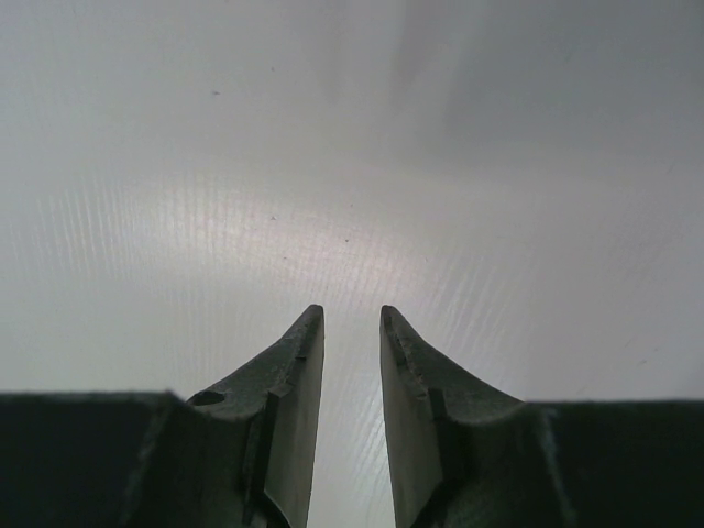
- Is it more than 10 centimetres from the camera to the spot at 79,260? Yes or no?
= Yes
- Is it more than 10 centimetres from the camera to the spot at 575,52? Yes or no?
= Yes
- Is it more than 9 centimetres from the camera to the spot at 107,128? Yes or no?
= Yes
